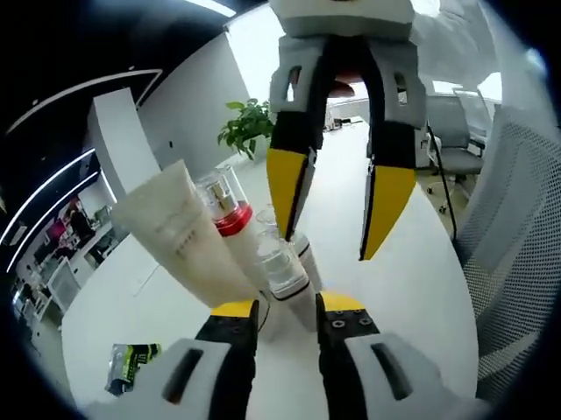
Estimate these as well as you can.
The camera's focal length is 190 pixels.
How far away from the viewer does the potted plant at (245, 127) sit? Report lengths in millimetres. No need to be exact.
817 millimeters
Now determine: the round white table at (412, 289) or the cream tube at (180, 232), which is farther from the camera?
The round white table
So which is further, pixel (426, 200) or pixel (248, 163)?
Pixel (248, 163)
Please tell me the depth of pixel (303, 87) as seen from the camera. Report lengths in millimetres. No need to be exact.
84 millimeters
